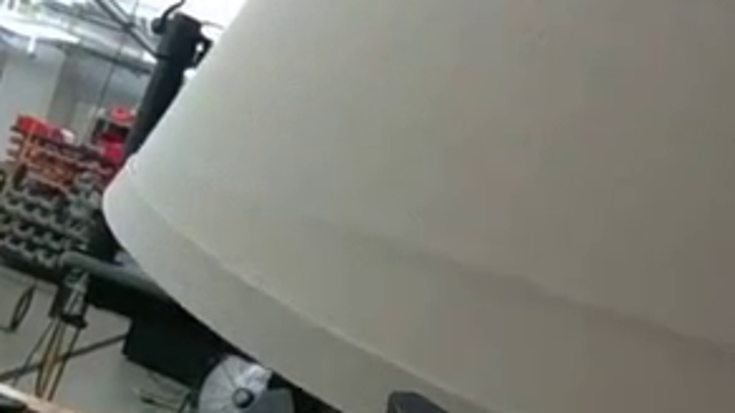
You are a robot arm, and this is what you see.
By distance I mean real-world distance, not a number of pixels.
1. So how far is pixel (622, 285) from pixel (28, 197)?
~4.831m
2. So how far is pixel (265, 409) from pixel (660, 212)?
~0.121m
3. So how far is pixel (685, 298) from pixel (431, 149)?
~0.065m
